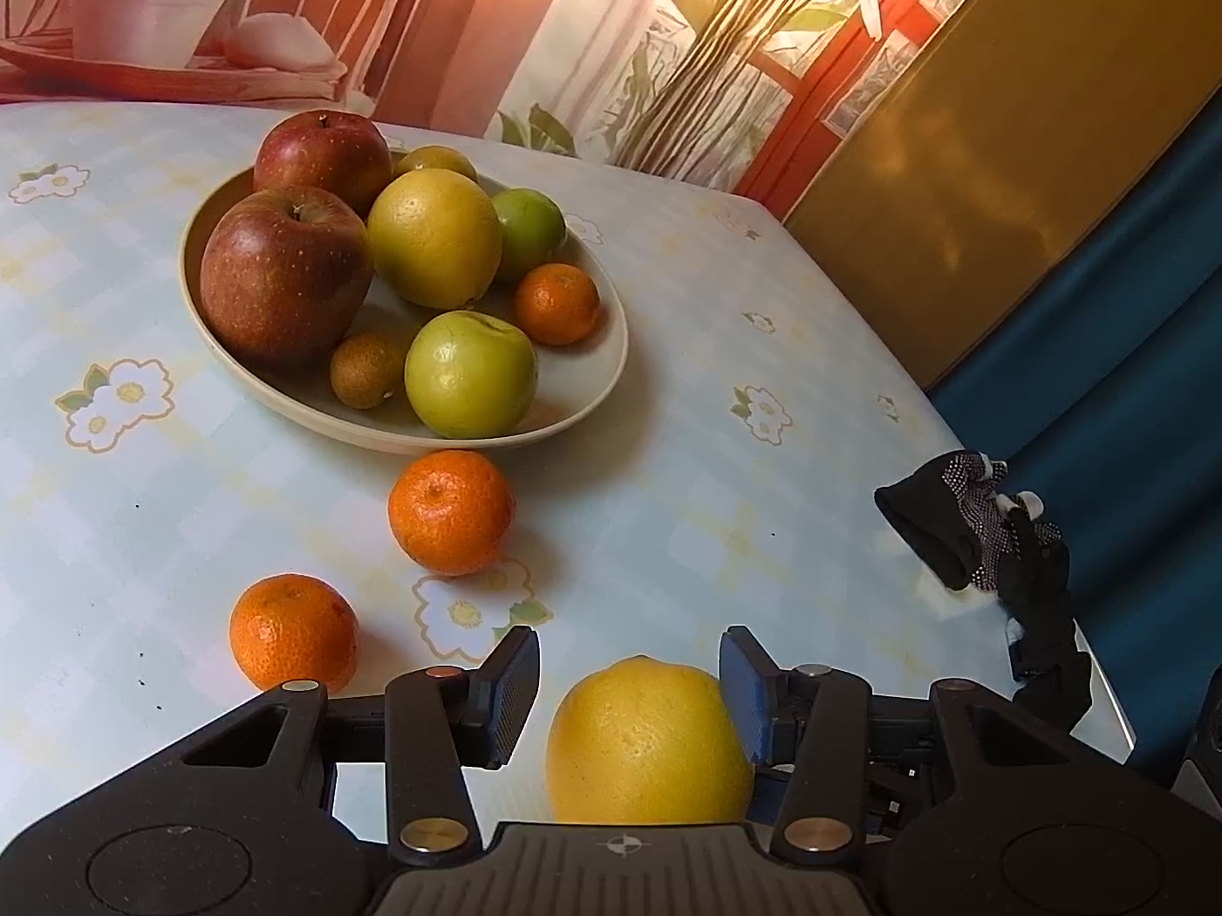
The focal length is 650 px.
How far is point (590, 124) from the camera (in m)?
0.564
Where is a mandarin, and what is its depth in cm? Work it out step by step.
Position in the image: (452, 502)
Edges: (387, 512), (514, 512)
Apparent size = 514 − 387 = 127 px
True size ≈ 3.9 cm
Depth = focal length × true size ÷ apparent size = 650 × 3.9 ÷ 127 = 20.0 cm
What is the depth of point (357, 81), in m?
0.426
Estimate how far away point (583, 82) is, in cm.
52.0
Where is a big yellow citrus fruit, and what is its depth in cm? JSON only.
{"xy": [640, 746], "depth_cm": 13.8}
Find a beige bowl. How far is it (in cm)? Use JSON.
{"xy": [577, 376], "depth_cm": 27.4}
